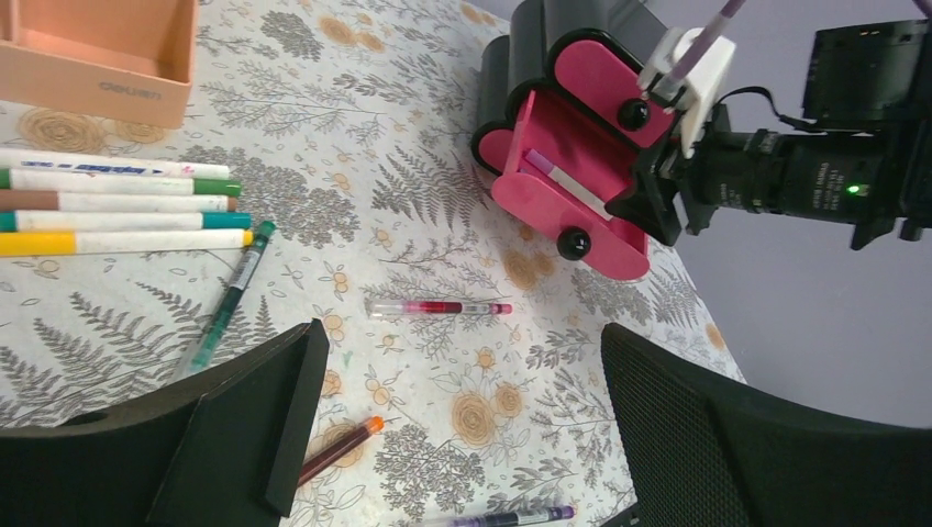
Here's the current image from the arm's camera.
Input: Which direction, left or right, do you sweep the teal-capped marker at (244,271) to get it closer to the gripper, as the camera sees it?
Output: right
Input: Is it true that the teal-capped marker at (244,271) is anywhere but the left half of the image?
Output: no
